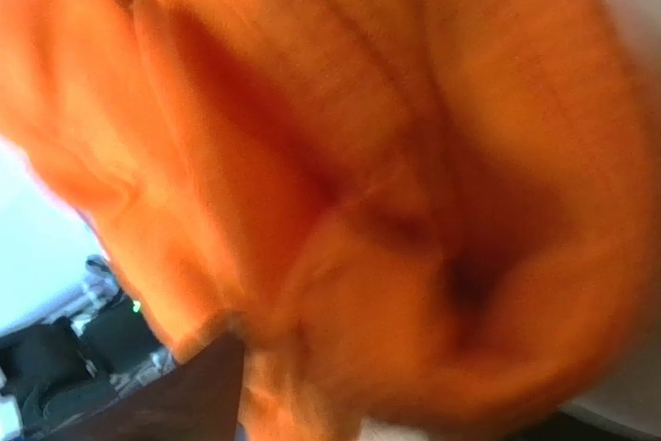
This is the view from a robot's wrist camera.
From the tips of the fingers, how far is it to the orange cloth at (324, 102)? 7.3 cm.
